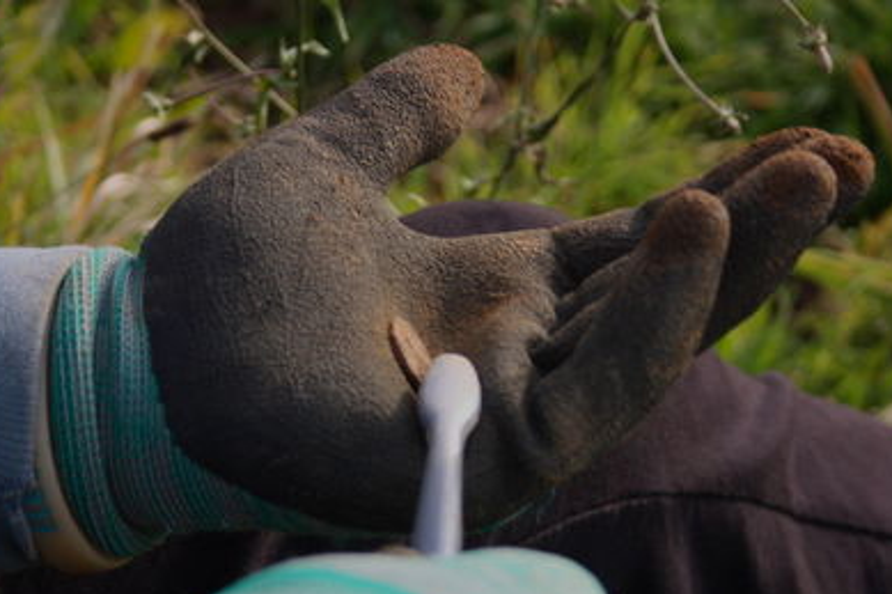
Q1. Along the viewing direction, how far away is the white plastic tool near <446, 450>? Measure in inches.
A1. Approx. 22.5 in

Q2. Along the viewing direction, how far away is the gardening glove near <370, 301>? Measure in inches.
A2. Approx. 24.9 in

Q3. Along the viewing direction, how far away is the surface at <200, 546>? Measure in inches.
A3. Approx. 27.4 in

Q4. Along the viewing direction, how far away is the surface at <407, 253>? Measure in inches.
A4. Approx. 25.7 in

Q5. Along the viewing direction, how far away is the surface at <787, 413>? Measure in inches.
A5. Approx. 30.0 in

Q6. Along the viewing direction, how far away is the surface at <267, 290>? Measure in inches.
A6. Approx. 24.3 in

